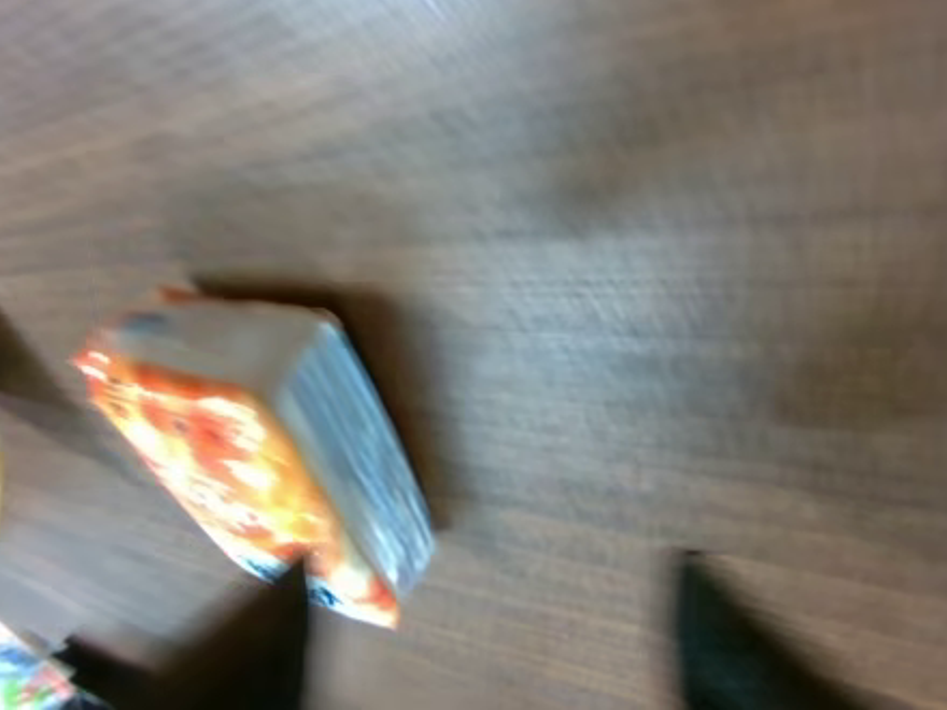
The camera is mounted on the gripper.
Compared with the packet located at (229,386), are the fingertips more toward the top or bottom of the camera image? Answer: bottom
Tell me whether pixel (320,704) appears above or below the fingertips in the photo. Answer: below
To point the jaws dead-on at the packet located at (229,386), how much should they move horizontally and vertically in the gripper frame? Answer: left 4.2 cm, up 1.5 cm
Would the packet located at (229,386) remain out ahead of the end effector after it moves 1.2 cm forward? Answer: yes
